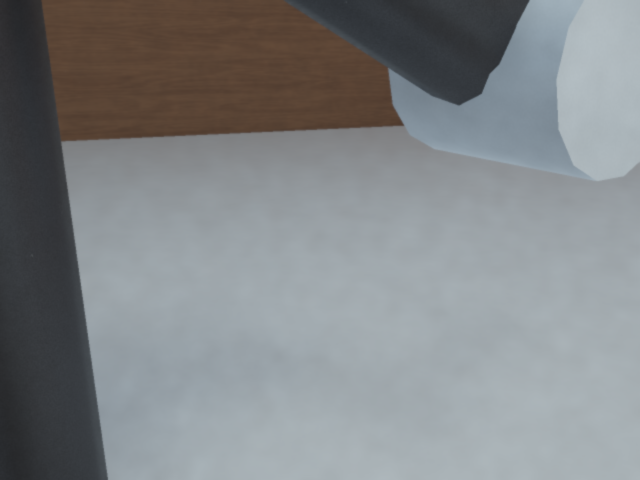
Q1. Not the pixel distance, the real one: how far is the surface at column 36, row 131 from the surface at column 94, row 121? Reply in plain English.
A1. Measured in 3D, the distance from the surface at column 36, row 131 to the surface at column 94, row 121 is 2.318 m.

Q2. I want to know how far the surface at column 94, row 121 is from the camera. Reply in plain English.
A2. The surface at column 94, row 121 lies at roughly 2.494 m from the camera.

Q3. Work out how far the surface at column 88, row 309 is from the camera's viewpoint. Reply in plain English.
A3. Along the camera's viewing axis, the surface at column 88, row 309 is 1.079 m out.

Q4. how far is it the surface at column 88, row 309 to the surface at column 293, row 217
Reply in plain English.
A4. The 3D distance between the surface at column 88, row 309 and the surface at column 293, row 217 comes to 0.602 m.

